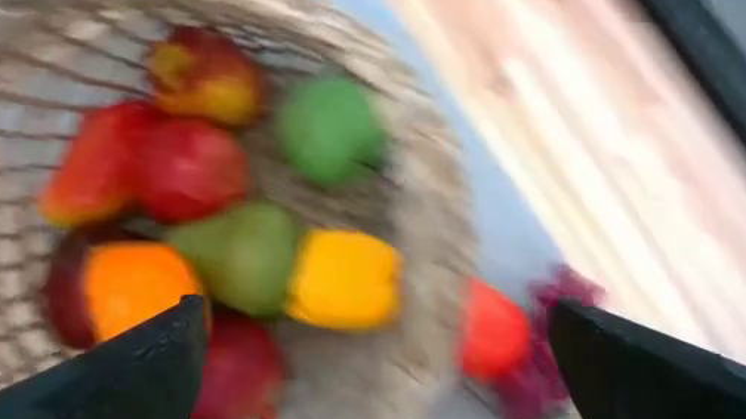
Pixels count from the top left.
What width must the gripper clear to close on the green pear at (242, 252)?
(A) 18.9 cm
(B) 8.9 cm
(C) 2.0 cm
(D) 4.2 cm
B
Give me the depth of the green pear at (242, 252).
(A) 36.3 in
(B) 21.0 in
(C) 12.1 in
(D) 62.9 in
C
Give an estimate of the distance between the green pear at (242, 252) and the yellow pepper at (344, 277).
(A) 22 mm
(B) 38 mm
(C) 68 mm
C
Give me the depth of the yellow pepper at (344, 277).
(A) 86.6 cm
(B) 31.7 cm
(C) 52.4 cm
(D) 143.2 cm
B
